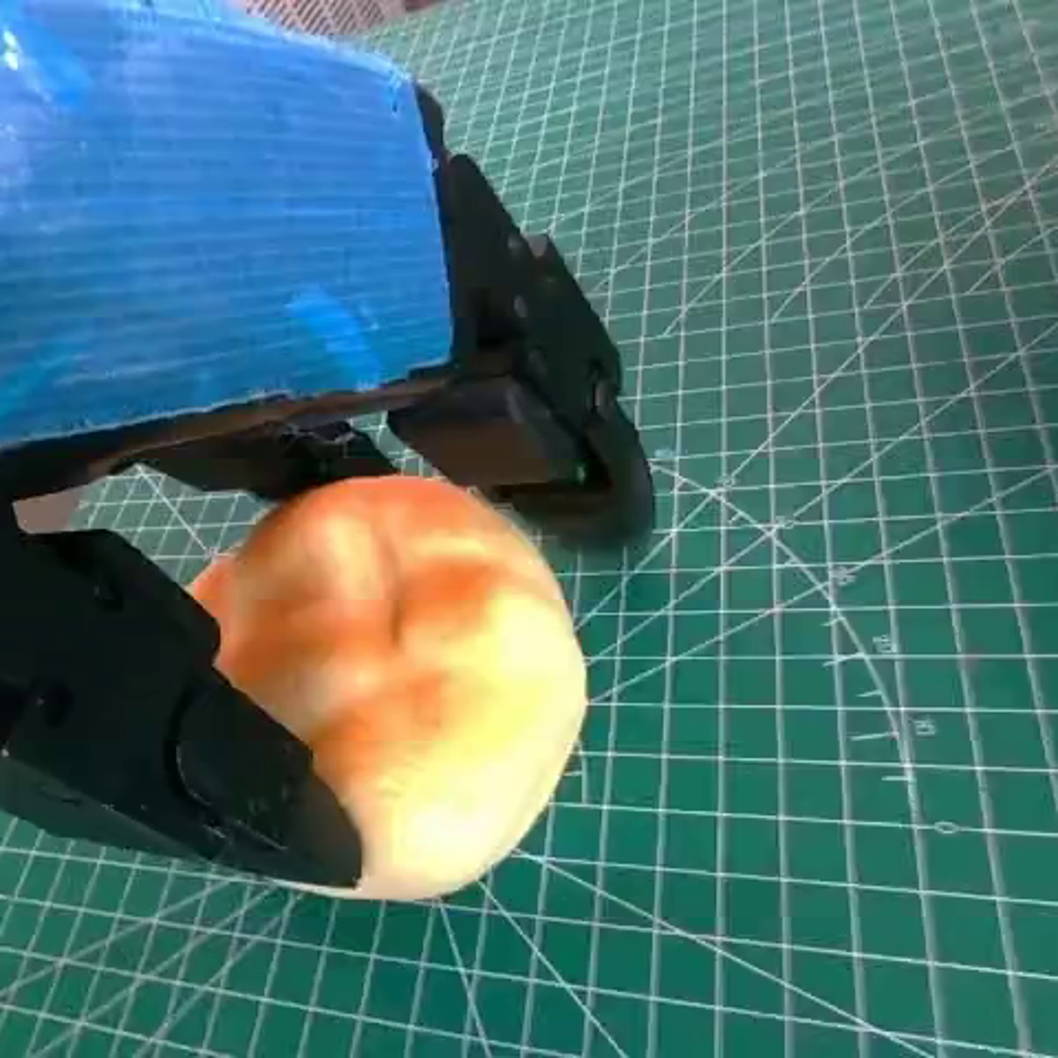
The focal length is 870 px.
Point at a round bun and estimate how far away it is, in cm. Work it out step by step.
Position in the image: (400, 627)
Edges: (322, 491), (500, 858)
Size in pixels = sqrt((500 - 322)^2 + (858 - 491)^2) = 408 px
Actual size ≈ 6.4 cm
Distance = focal length * actual size / size in pixels = 870 * 6.4 / 408 = 13.6 cm
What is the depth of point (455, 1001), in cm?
13.9
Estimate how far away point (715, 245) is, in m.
0.220
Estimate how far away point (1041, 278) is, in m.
0.178
